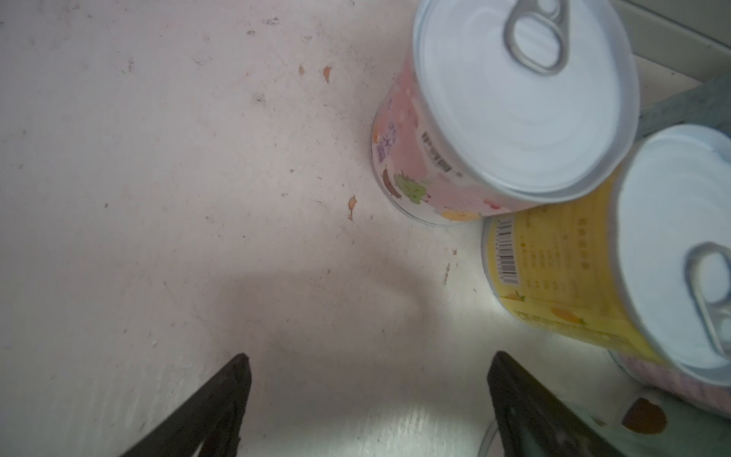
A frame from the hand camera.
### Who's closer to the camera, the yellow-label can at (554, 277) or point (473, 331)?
The yellow-label can at (554, 277)

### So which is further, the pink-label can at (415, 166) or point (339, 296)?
Point (339, 296)

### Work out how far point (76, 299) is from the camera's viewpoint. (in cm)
9.8 centimeters

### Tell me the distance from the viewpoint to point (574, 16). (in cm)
8.1 centimeters

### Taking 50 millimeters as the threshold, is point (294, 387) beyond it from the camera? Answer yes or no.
Yes

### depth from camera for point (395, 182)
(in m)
0.110 meters

